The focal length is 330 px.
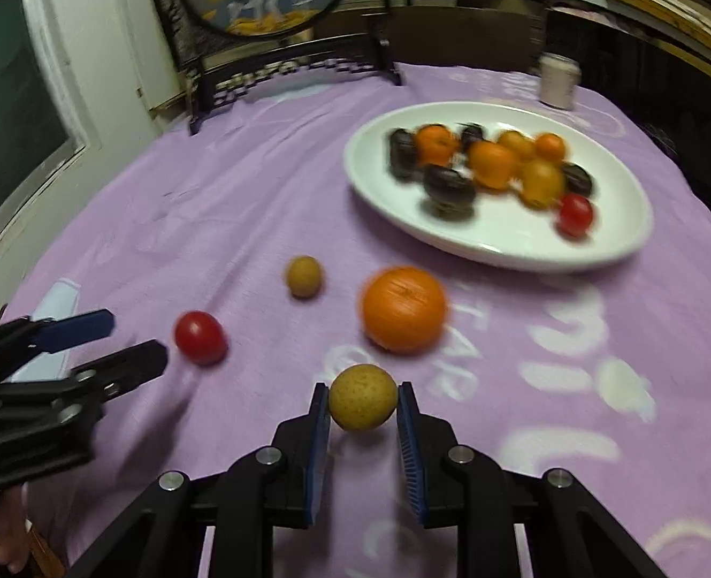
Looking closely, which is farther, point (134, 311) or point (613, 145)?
point (613, 145)

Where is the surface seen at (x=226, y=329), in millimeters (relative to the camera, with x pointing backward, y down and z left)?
(-191, 24, 80)

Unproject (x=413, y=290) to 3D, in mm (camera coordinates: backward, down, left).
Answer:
(-153, 1, -27)

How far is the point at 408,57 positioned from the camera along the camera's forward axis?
3.247 ft

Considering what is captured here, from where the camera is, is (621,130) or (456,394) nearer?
(456,394)

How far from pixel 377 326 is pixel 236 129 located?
0.417 metres

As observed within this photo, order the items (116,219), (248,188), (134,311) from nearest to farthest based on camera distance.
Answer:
(134,311), (248,188), (116,219)

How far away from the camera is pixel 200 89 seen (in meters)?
0.488

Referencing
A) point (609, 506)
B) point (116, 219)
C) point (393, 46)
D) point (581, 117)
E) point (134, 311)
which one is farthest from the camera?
point (393, 46)

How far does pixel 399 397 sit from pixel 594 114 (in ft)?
1.848

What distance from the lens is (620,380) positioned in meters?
0.130

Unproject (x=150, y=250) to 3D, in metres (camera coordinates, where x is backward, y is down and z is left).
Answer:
(-0.258, -0.038, 0.187)

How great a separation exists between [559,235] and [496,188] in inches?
2.44

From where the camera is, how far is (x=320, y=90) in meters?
0.524

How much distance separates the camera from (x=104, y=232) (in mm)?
312

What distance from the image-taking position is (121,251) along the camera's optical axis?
0.270 meters

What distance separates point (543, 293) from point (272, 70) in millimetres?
592

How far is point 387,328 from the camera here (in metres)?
0.151

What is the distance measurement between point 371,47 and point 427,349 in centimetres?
58.9

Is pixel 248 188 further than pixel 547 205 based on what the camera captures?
Yes

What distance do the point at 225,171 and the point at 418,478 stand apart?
0.351 meters

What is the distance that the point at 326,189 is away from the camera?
0.275m

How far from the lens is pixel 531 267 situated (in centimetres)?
16.3
